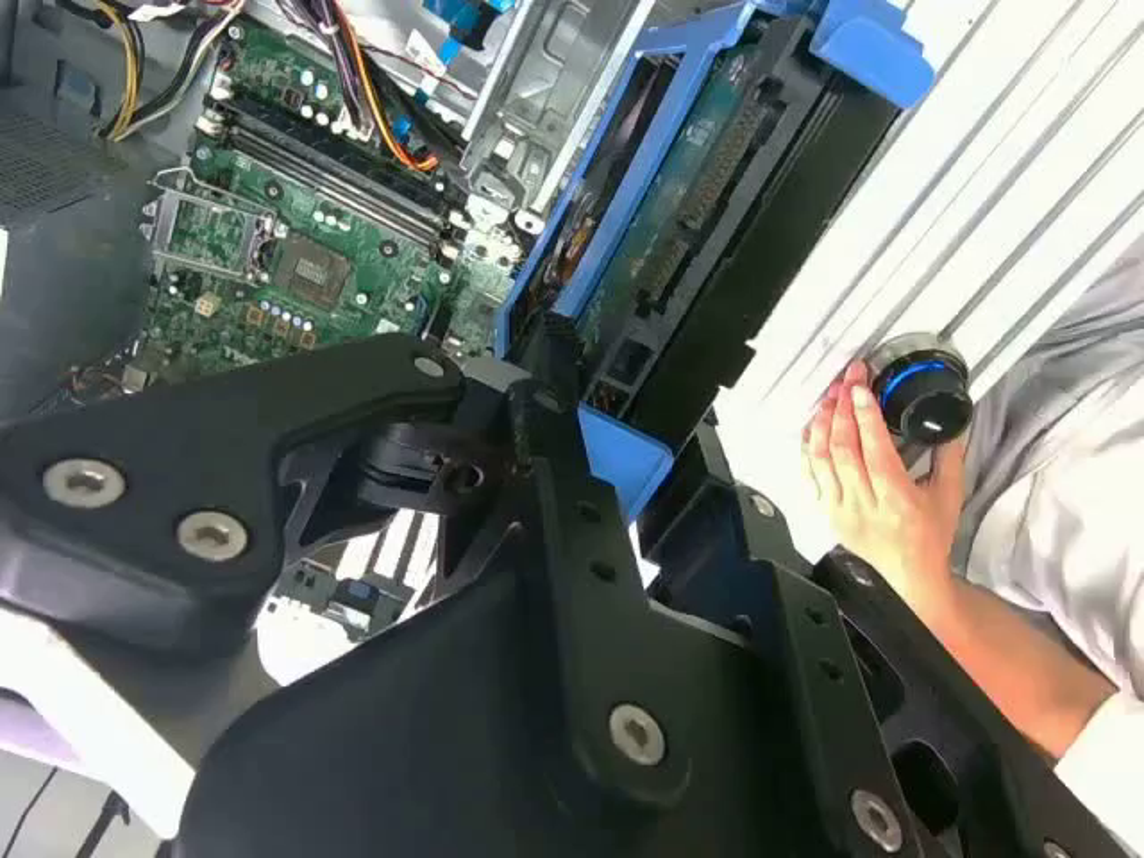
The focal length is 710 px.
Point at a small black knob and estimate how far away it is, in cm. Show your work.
Position in the image: (919, 385)
Opposite edges: (913, 334), (929, 444)
Span in pixels = sqrt((929 - 913)^2 + (444 - 334)^2) = 111 px
Real span ≈ 7.5 cm
Distance from the camera = focal length * real span / span in pixels = 710 * 7.5 / 111 = 48.0 cm
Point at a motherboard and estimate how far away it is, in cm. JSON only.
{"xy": [299, 242], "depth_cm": 44.2}
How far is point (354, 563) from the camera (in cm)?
45.2
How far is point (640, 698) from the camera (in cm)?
6.7
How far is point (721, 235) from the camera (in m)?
0.113
